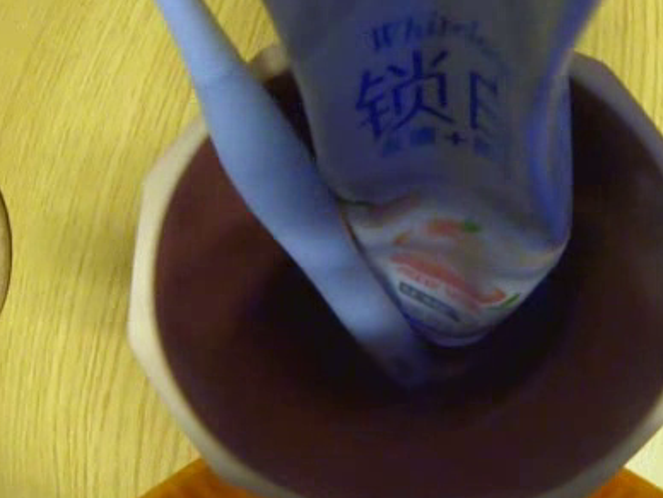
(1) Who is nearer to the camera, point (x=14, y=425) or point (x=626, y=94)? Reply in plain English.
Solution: Going with point (x=626, y=94).
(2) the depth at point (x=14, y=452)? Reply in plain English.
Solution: The camera is 18.6 cm from point (x=14, y=452).
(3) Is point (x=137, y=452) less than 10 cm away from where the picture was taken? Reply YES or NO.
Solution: NO
